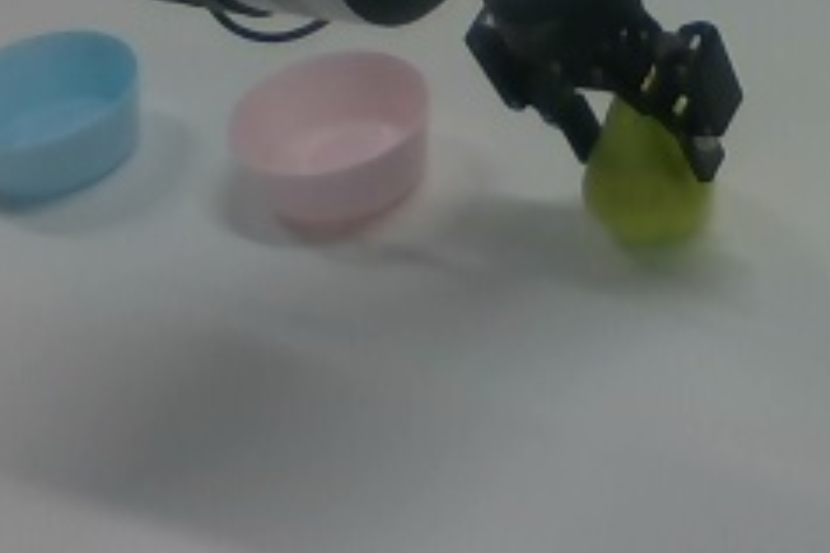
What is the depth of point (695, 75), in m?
1.03
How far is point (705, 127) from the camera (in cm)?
106.5
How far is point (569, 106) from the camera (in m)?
1.13
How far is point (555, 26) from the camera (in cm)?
101.5
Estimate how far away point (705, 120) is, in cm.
106.0
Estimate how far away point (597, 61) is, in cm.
105.6
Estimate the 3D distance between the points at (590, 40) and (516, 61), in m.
0.10
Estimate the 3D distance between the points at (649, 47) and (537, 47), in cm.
5.7
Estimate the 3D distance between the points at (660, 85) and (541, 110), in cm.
8.0
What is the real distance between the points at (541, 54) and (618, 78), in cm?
4.7
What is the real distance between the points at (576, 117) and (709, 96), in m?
0.12
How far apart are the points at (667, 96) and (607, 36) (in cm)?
6.0
